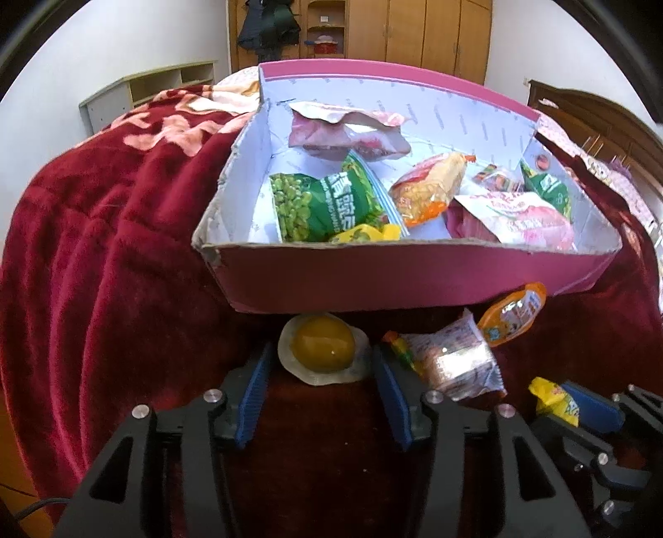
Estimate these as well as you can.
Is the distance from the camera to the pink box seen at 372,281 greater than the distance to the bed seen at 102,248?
no
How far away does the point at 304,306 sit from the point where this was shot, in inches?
4.4 inches
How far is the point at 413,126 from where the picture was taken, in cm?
18.7 centimetres
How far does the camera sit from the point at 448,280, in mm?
95 millimetres
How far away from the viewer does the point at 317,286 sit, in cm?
9.8 centimetres
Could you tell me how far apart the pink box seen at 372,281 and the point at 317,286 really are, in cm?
2.1 centimetres
